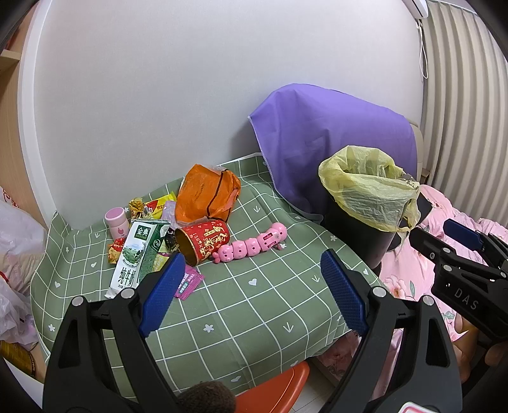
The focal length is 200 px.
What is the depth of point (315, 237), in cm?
36.7
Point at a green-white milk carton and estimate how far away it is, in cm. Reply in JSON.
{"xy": [135, 254], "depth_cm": 26.7}
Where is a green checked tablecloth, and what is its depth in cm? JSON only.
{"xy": [254, 305], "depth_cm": 25.5}
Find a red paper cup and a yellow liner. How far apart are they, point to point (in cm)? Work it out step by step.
Red paper cup: at (203, 242), depth ≈ 30.3 cm
Yellow liner: at (365, 187), depth ≈ 29.8 cm
Offset in the image plane ≈ 29.0 cm
Depth offset = 30.3 − 29.8 = 0.5 cm
Total distance = √(offset in the image plane² + depth offset²) = √(29.0² + 0.5²) = 29.0 cm
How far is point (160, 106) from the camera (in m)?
0.360
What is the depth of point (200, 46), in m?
0.330
